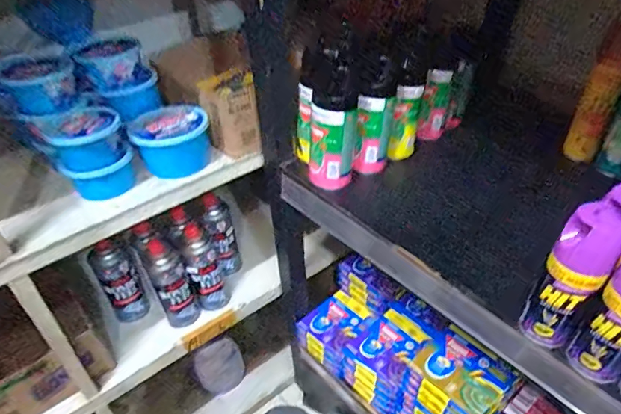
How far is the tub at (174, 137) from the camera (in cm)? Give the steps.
Endpoints: (128, 137), (210, 137)
True size ≈ 12.9 cm
Apparent size = 210 - 128 = 82 px
Focal length ≈ 450 px
Distance from the camera = focal length · true size / apparent size = 450 · 12.9 / 82 = 70.8 cm
